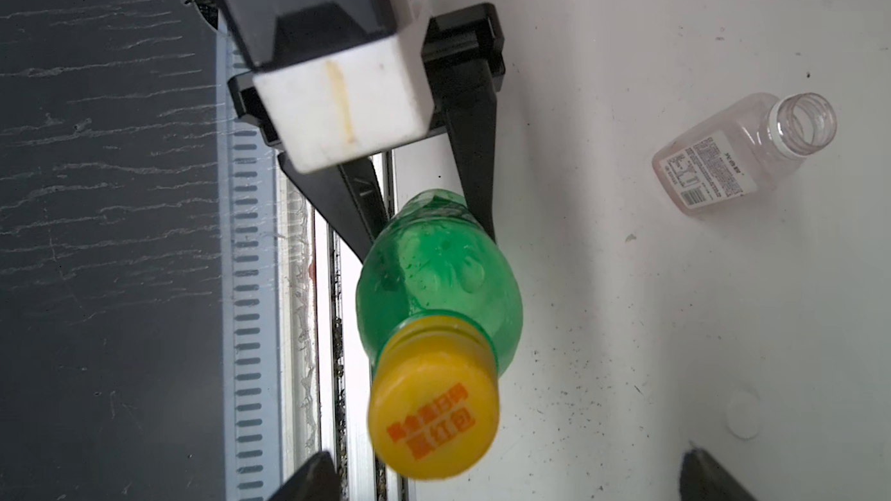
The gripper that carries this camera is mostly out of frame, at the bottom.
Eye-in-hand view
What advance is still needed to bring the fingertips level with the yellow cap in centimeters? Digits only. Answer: 0.5
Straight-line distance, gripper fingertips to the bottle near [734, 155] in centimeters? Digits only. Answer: 30.0
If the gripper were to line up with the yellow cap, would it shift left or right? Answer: left
